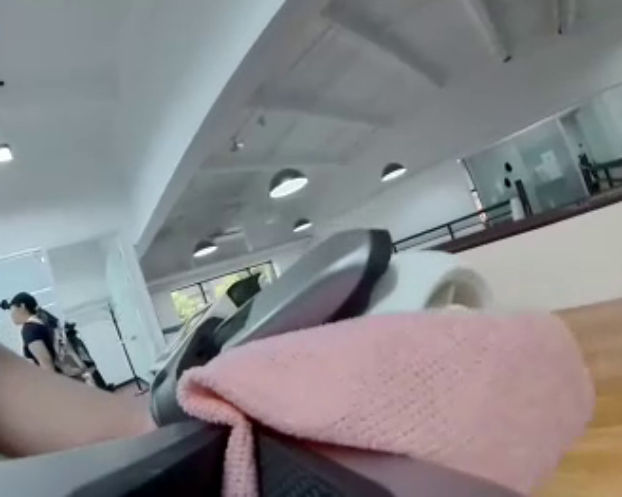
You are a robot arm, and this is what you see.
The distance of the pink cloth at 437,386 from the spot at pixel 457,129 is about 6.3m.
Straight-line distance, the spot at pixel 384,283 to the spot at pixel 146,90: 2.8m.
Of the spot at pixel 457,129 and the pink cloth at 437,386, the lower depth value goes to the pink cloth at 437,386.
